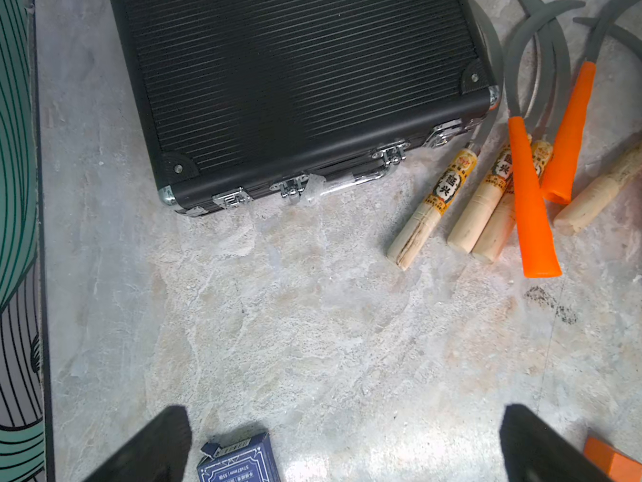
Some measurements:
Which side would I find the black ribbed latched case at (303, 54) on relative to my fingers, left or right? left
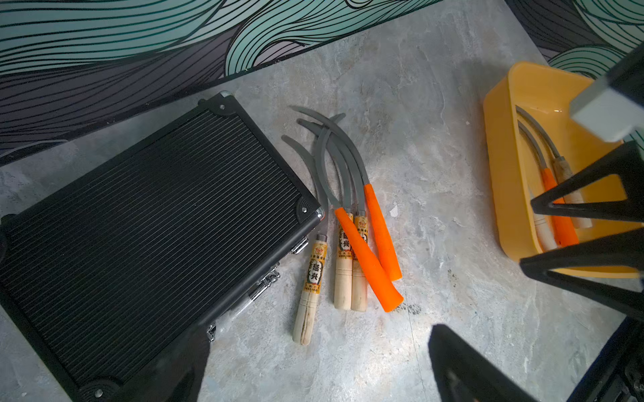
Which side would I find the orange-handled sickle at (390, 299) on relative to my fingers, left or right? right
